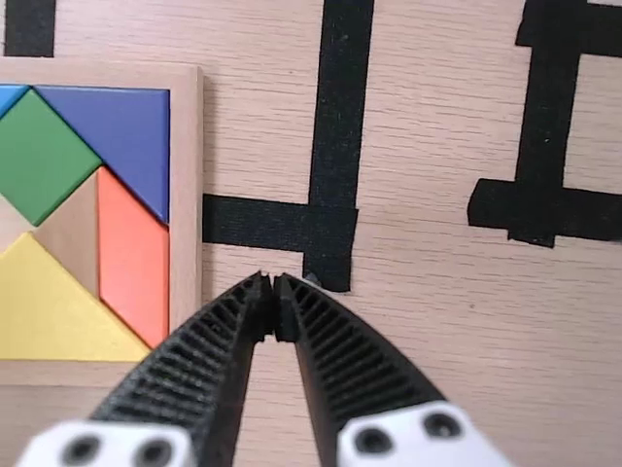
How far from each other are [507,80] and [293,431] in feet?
0.527

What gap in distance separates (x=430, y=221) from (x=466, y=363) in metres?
0.059

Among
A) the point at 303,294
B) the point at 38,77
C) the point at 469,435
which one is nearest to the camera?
the point at 469,435

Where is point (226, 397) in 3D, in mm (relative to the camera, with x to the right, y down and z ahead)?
(-16, 35, 92)

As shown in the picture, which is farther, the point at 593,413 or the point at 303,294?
the point at 593,413

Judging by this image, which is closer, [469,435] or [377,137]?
[469,435]

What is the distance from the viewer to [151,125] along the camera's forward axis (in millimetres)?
162

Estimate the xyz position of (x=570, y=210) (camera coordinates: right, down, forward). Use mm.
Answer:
(103, -7, 172)

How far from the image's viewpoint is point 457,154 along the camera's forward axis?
170 mm

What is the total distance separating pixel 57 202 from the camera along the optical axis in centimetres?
16.4

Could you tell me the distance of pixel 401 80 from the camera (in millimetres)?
168

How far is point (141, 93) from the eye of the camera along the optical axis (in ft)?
0.528

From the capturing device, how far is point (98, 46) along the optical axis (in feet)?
0.547

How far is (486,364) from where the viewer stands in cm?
17.7

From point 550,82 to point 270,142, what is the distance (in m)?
0.109

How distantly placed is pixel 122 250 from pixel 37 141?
0.164 ft

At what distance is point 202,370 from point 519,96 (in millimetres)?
151

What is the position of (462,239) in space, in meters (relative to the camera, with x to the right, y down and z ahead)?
(0.061, 0.005, 0.173)

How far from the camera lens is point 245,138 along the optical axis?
0.170m

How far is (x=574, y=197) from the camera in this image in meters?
0.171

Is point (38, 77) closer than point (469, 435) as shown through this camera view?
No

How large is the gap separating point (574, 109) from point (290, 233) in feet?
0.389

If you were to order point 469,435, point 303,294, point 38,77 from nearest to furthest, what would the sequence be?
point 469,435 < point 303,294 < point 38,77
